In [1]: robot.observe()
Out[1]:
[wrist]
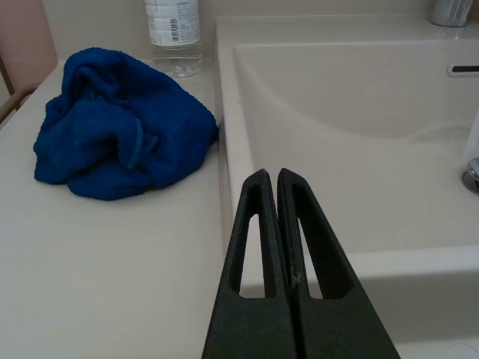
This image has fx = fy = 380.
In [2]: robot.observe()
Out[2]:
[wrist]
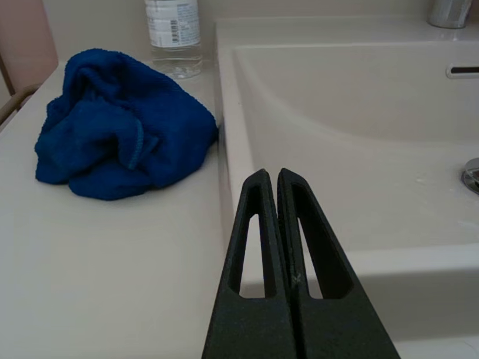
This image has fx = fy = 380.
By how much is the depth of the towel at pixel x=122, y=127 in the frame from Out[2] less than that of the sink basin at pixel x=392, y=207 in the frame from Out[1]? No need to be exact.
130 mm
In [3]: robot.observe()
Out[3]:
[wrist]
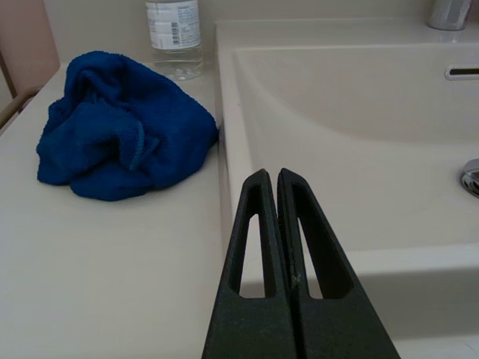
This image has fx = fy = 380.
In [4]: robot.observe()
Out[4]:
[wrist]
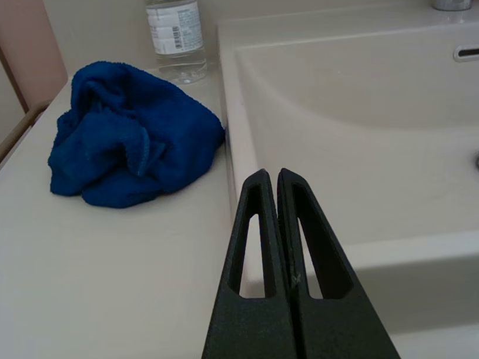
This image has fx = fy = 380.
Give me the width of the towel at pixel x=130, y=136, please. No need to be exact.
139 mm
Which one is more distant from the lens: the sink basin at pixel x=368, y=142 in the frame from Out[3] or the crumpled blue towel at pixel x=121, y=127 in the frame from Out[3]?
the sink basin
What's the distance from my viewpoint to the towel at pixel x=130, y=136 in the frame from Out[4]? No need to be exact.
267 mm
